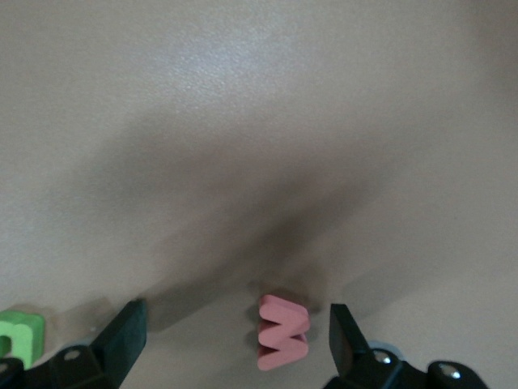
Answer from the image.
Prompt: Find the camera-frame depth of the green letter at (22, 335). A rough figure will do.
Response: 14 cm

